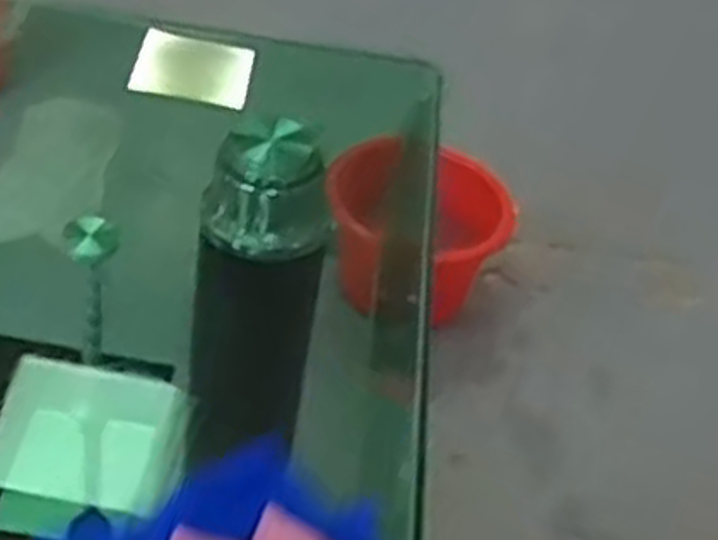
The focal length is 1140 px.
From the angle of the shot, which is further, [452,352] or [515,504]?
[452,352]

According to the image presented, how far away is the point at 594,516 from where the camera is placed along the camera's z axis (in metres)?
1.144

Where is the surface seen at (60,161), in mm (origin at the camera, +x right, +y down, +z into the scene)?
(-390, -142, 1449)

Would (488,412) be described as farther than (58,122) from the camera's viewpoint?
No

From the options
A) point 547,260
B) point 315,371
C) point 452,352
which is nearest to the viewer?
point 315,371

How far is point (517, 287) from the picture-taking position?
1.378m

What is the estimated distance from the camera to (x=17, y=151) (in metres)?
1.439

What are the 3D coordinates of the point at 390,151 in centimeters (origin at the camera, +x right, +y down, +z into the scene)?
(3.2, -12.4, 118.6)

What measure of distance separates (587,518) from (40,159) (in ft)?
2.594

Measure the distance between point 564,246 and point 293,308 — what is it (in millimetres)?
340

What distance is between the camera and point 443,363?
123.2cm

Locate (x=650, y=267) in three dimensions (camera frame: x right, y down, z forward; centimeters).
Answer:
(34.8, -0.6, 142.4)

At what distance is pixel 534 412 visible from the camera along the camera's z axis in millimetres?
1229

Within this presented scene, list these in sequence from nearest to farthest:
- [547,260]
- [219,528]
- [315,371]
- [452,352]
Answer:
[219,528] → [315,371] → [452,352] → [547,260]

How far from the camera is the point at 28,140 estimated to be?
4.786 feet

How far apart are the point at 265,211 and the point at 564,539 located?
20.58 inches

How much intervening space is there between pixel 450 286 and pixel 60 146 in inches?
22.76

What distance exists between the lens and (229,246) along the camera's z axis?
772 millimetres

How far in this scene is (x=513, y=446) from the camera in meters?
1.174

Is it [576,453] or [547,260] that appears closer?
[576,453]

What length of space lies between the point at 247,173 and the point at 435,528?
0.480 metres

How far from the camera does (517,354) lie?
1.306 metres

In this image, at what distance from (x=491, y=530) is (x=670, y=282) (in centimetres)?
45.6
